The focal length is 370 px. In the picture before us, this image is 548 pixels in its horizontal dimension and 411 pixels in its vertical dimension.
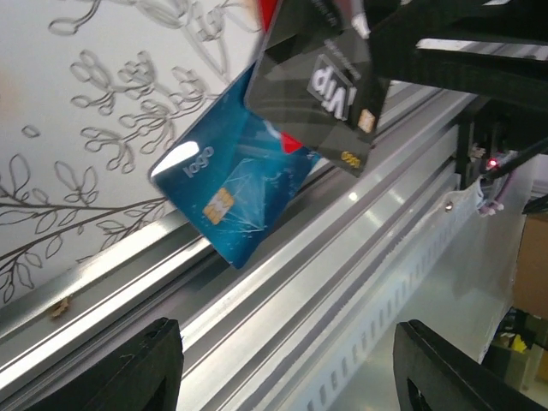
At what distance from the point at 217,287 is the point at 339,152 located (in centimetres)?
7.9

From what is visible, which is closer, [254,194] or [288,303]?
[254,194]

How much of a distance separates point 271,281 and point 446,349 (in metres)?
0.090

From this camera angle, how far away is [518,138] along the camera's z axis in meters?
0.318

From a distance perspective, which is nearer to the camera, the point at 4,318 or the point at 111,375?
the point at 111,375

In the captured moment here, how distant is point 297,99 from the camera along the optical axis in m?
0.139

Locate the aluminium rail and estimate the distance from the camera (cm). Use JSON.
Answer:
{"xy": [328, 282], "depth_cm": 18.8}

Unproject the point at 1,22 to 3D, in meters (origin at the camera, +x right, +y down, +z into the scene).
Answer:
(-0.054, -0.036, 0.074)

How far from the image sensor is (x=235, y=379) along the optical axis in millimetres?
152

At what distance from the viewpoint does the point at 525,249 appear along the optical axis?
2.277 feet

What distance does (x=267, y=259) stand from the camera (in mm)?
150

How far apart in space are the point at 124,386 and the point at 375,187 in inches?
6.64

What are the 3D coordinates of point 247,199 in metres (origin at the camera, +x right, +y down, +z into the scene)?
(-0.010, -0.002, 0.135)

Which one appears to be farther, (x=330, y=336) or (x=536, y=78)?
(x=330, y=336)

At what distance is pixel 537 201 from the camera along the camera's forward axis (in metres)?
0.626

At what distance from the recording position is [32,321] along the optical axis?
0.302 ft

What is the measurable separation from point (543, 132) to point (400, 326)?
0.994 ft

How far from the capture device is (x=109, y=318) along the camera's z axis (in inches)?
4.25
